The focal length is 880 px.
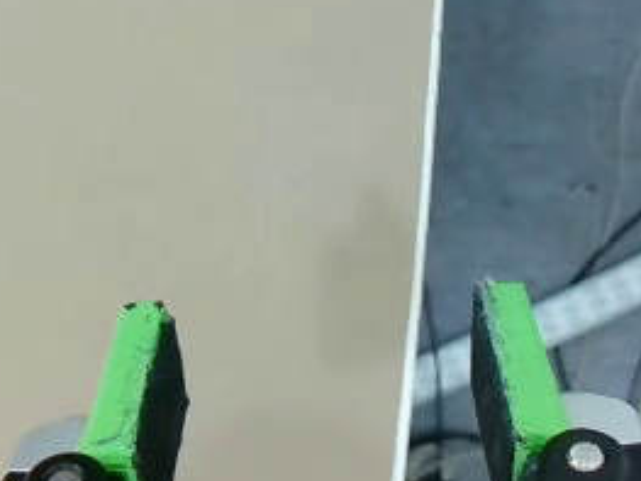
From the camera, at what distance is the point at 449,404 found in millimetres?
1131

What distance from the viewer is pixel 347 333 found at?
13.03 inches

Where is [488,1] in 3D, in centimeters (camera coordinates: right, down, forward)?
(22.9, -32.0, 115.2)

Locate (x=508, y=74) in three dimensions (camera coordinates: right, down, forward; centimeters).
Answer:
(25.5, -22.1, 116.3)

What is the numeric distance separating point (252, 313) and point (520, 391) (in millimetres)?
221

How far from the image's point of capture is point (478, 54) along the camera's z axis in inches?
45.80

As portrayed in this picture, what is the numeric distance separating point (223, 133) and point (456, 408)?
873mm

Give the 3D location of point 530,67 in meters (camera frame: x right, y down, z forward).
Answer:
(0.285, -0.231, 1.158)

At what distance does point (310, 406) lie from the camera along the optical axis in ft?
1.103

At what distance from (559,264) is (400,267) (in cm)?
91.3

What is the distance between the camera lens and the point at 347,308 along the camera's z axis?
1.082 ft

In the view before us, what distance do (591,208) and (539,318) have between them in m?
0.166

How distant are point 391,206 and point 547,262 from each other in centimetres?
91.4

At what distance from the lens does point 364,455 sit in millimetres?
337

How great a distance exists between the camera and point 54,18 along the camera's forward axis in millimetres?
327

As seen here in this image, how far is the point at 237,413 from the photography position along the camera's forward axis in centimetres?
34.0

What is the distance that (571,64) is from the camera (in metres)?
1.152

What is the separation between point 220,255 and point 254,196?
0.026 metres
